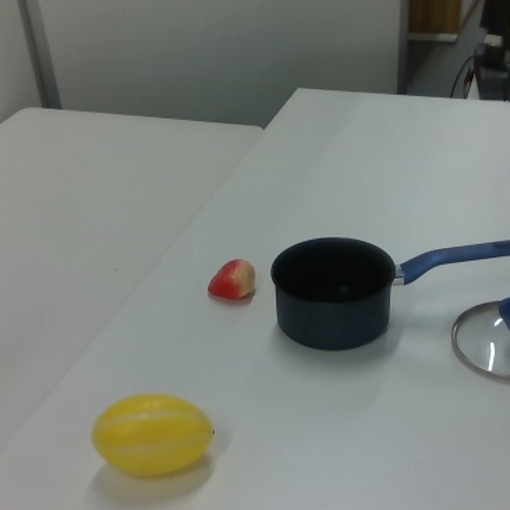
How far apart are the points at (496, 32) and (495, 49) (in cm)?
2.2
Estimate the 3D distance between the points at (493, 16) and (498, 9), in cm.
0.8
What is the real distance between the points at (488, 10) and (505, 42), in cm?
4.4
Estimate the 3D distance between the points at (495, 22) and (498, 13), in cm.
3.4
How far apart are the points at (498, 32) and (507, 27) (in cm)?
1.4
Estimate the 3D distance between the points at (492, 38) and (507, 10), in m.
0.037
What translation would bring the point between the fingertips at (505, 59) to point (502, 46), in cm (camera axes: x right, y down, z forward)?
-1.9, 0.3, -5.3
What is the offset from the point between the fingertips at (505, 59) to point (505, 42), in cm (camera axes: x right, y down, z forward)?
-1.7, -0.1, -5.6
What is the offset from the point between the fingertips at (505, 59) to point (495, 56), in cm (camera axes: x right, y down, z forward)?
-2.6, 1.3, -5.1
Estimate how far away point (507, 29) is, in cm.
90.0
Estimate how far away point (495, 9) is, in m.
0.908
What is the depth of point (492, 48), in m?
0.915
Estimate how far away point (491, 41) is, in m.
0.912
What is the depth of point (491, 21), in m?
0.889
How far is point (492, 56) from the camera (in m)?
0.920
